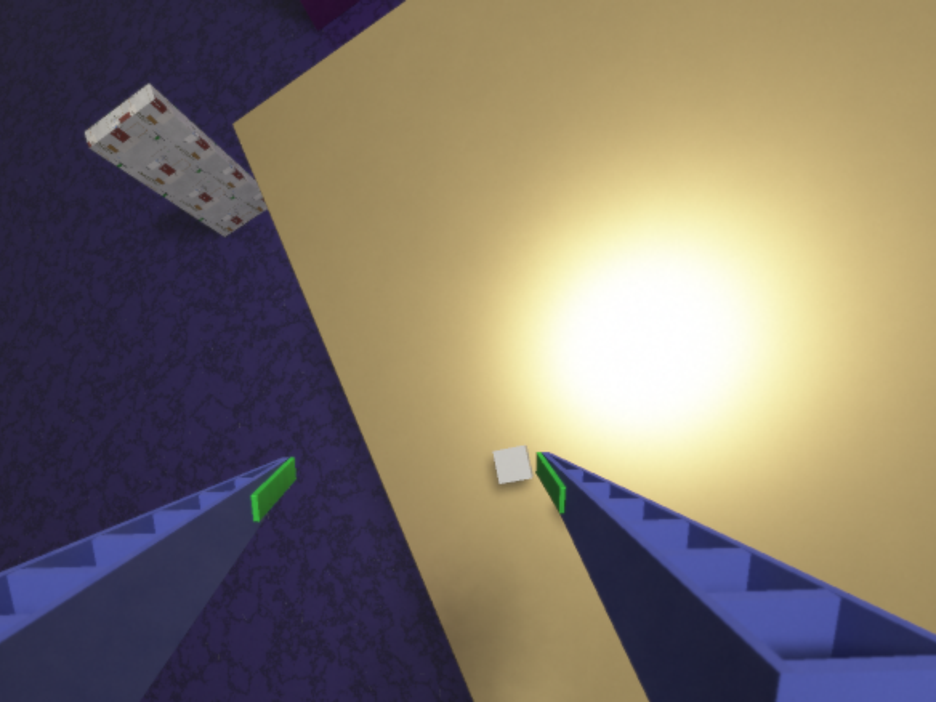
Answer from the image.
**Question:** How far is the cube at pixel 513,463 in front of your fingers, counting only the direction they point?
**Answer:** around 24.6cm

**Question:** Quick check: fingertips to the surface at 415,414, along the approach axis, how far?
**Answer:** around 32.3cm

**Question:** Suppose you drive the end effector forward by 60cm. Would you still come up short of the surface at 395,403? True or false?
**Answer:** false

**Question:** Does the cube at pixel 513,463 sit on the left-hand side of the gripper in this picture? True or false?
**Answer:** false

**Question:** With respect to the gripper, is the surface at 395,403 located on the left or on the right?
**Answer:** left

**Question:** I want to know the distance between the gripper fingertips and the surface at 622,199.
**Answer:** around 44.1cm

